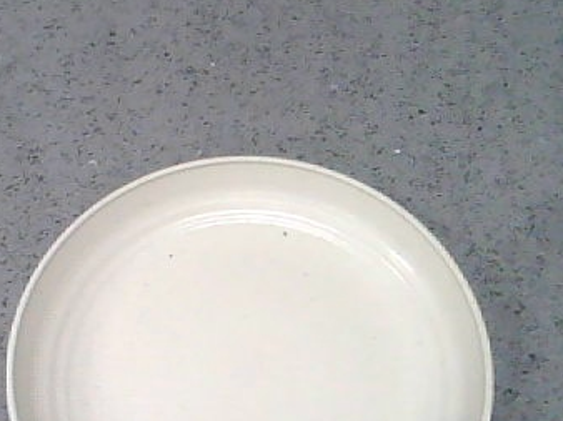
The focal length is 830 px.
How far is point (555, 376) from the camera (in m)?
0.36
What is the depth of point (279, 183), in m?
0.38
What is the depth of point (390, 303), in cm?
36.4
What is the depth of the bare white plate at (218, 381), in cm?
32.7
